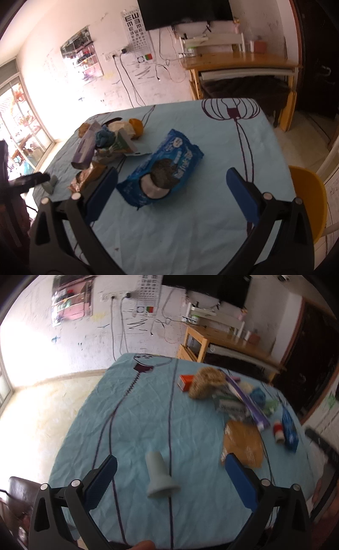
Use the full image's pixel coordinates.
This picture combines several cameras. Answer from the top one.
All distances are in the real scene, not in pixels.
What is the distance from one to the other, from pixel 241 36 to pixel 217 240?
167.5 cm

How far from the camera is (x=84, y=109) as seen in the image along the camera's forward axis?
1.715 meters

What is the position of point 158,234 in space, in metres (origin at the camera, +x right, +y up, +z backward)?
(-0.015, -0.112, -0.112)

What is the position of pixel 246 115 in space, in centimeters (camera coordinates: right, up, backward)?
(15.2, 3.6, -23.6)

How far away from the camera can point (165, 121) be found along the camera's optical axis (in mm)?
284

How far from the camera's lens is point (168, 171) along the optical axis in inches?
5.62

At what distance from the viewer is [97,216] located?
62mm

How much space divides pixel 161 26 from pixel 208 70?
0.786m

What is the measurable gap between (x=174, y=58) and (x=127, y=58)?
552mm

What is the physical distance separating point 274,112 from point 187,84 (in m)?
1.090

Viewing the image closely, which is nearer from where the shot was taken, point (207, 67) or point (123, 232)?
point (123, 232)

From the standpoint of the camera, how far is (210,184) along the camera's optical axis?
0.150m

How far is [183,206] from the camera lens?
0.136m

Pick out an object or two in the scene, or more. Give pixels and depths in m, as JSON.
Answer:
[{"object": "blue cookie packet", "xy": [162, 169], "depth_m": 0.144}]

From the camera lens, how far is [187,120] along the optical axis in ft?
0.879

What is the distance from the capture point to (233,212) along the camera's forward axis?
11.3 centimetres

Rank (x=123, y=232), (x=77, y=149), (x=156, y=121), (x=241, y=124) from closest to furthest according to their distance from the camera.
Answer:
1. (x=123, y=232)
2. (x=77, y=149)
3. (x=241, y=124)
4. (x=156, y=121)

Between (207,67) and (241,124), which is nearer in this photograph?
(241,124)
